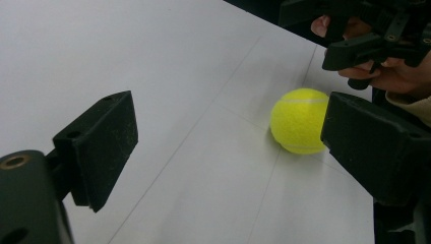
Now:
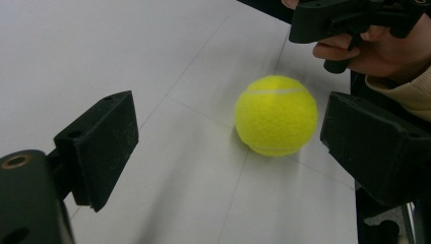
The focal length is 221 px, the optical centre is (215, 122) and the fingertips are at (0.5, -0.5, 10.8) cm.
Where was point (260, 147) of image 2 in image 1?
[292, 145]
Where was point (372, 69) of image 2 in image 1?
[392, 86]
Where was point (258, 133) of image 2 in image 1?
[291, 133]
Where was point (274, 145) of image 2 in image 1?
[304, 144]
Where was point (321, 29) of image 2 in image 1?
[348, 62]
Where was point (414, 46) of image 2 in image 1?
[427, 69]
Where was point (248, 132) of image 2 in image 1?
[282, 132]
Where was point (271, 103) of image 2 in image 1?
[302, 110]
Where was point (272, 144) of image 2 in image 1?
[303, 143]
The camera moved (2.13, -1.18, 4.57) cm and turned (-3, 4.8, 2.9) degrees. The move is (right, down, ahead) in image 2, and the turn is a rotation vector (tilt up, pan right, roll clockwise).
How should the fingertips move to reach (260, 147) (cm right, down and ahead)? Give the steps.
Same point in image 1: (292, 145)
Lens distortion: small
Corrected for the turn = (292, 145) rotated by (3, -4.8, -2.9) degrees = (272, 130)
Parallax in y = 130 − 147 = -17 px
Pixels from centre = 130 − 122 = 8 px
Depth = (focal length × move down − pixels from centre × move ahead) / parallax = (221 × (-1.18) − 8 × 4.57) / (-17) = (-260.78 − 36.56) / (-17) = -297.34 / (-17) = 17.5 cm
Right of the camera = (x − centre x) × depth / focal length = (260 − 215) × 17.5 / 221 = 3.6 cm
Down from the camera = (y − centre y) × depth / focal length = (147 − 122) × 17.5 / 221 = 2.0 cm
Offset = (right, down, depth) − fingertips = (3.6, 2.0, 17.5) − (0.5, -0.5, 10.8) = (3.1, 2.5, 6.7) cm
Between the fingers? no
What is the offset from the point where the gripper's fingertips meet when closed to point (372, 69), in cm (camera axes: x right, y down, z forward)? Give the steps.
Same point in image 1: (392, 86)
Lens distortion: small
Corrected for the turn = (392, 86) rotated by (3, -4.8, -2.9) degrees = (363, 68)
Parallax in x = 363 − 372 = -9 px, too small to triangulate
Estimated depth ≈ 24.6 cm
Right of the camera ≈ 17.7 cm
Down from the camera ≈ -5.9 cm
Offset = (right, down, depth) − fingertips = (17.7, -5.9, 24.6) − (0.5, -0.5, 10.8) = (17.2, -5.4, 13.8) cm
Between the fingers? no
